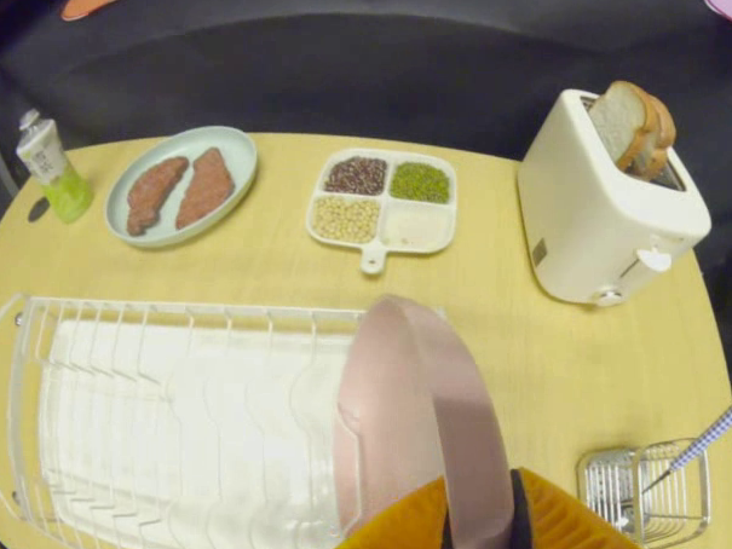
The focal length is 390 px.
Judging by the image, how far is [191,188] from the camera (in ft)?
1.547

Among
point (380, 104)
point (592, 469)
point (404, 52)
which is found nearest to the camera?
point (592, 469)

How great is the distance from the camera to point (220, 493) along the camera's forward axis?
274 millimetres

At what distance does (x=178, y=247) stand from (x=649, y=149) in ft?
1.645

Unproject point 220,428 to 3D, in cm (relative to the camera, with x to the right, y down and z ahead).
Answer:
(-14.1, 14.7, 30.9)

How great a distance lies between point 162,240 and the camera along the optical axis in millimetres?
414

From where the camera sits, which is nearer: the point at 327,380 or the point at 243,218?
the point at 327,380

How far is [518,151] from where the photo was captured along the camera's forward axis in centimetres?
56.5

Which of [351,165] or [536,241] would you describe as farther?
[351,165]

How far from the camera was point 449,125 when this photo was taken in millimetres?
553

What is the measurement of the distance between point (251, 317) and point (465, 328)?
214 mm

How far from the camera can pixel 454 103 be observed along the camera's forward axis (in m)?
0.515

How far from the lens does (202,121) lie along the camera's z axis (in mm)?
567

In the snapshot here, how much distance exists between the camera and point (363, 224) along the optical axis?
1.407ft

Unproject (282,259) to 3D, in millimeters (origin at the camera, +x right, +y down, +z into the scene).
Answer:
(-92, -20, 417)

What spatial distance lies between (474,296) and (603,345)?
15.9 cm

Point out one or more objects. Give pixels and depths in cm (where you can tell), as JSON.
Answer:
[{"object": "wooden table", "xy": [572, 364], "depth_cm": 35.2}, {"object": "small wire basket", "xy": [639, 501]}, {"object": "white wire dish rack", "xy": [161, 431]}, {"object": "pink plate", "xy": [418, 412]}, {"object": "spoon", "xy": [699, 443], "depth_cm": 17.3}, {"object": "small green bottle", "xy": [52, 168]}]

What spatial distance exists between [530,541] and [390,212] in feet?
1.318
